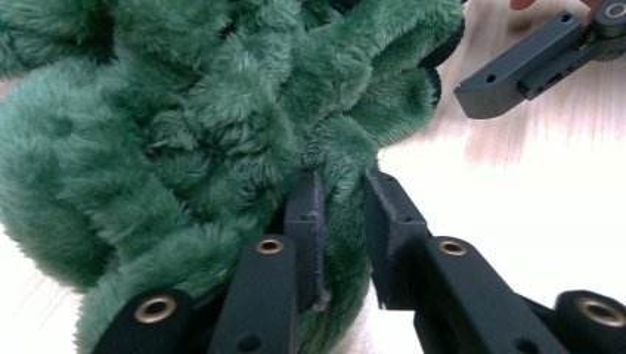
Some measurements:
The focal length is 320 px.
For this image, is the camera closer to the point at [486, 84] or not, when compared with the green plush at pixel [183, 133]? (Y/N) N
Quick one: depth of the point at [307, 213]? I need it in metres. About 0.077 m from the camera.
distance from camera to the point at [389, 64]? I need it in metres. Its depth is about 0.101 m.
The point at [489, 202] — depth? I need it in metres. I'd say 0.127 m.
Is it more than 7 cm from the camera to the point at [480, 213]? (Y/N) Y
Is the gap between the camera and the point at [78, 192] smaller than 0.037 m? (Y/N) N
